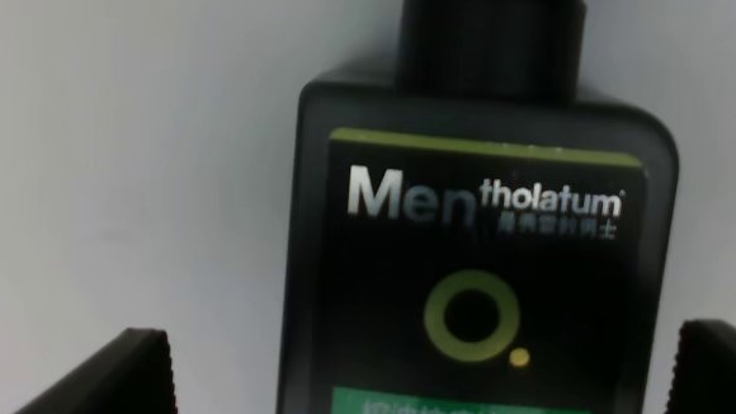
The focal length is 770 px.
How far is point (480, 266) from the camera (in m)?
0.125
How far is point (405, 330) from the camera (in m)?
0.128
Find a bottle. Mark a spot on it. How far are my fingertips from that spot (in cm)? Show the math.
Where the fingertips would meet: at (420, 351), depth ≈ 12.4 cm
Bottle: at (476, 273), depth ≈ 12.6 cm
Ahead = object depth − fingertip depth = 12.6 − 12.4 = 0.2 cm
Right of the fingertips ≈ 0.9 cm
Down from the fingertips ≈ -1.2 cm
Distance = √(ahead² + right² + down²) = √(0.2² + 0.9² + (-1.2)²) = 1.5 cm
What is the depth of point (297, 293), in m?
0.128
